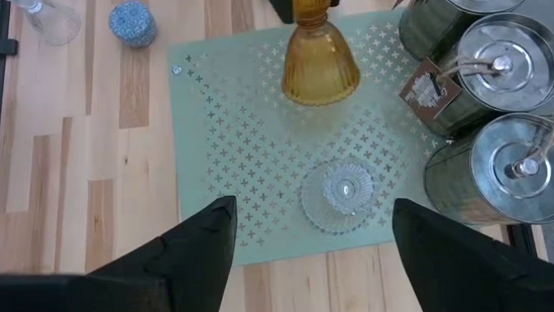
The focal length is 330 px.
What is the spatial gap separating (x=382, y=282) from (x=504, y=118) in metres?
0.282

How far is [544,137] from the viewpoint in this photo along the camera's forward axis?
218 mm

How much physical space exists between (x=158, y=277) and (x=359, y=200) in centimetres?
26.3

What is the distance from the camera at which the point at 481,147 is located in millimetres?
223

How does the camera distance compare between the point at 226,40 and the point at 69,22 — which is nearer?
the point at 226,40

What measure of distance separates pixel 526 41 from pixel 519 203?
120mm

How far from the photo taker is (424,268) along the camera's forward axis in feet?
0.277

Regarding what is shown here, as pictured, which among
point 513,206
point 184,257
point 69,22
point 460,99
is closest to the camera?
point 184,257

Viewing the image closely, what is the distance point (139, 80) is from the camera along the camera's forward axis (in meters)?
0.506

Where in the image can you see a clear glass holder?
(337, 196)

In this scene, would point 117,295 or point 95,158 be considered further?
point 95,158

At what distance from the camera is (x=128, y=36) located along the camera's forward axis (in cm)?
48.1

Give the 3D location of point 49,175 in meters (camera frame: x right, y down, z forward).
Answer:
(-0.335, 0.028, 0.485)

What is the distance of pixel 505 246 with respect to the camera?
6.9 cm

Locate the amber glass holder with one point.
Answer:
[317, 55]

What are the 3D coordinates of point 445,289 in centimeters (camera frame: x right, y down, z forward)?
(4.0, 3.1, 7.5)

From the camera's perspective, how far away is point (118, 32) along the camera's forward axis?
0.480 meters

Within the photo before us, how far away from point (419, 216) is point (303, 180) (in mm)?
223

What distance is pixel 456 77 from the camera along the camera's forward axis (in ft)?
0.759
